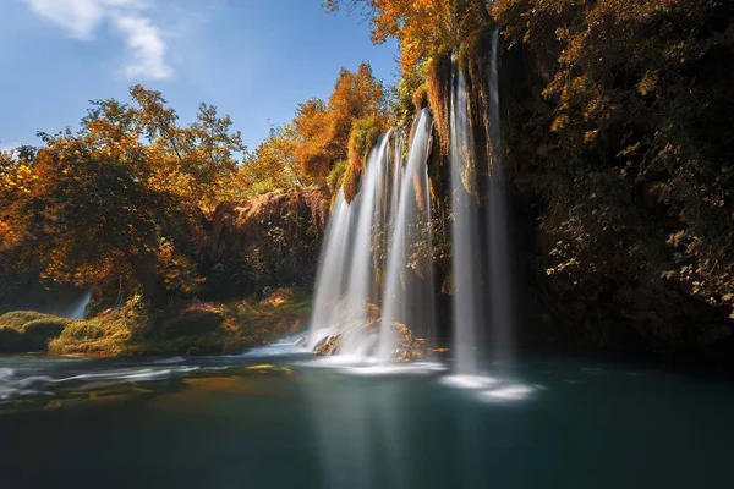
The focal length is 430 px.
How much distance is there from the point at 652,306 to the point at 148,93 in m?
23.6

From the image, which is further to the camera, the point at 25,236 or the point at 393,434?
the point at 25,236

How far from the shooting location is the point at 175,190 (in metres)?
18.5

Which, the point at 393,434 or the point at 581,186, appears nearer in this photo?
the point at 393,434

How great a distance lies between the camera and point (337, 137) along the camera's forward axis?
70.7 feet

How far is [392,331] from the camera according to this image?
11.0 m

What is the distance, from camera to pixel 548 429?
15.9 feet

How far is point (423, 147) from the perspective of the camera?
11211mm

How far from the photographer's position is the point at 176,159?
21156 mm

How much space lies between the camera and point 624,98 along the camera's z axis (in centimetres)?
678

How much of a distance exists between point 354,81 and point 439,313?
14.4 metres

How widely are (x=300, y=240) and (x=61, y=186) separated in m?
9.67

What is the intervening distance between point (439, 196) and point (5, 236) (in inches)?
555

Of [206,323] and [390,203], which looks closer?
[390,203]

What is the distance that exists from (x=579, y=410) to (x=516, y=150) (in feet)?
19.1

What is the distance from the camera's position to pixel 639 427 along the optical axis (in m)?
4.90

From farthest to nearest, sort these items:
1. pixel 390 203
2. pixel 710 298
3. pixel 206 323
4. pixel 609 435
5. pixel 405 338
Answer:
pixel 206 323, pixel 390 203, pixel 405 338, pixel 710 298, pixel 609 435

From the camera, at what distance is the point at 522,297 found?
12461 millimetres

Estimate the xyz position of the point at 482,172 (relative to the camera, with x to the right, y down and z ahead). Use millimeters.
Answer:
(2614, -1618, 9609)

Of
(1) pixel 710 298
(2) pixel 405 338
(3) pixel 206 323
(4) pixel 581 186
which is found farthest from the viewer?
(3) pixel 206 323

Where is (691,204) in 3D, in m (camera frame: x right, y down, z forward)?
(4.41, -0.54, 5.77)

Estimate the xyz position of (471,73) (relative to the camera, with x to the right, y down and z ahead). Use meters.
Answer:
(2.30, -3.75, 9.33)

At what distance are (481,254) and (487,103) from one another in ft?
12.3
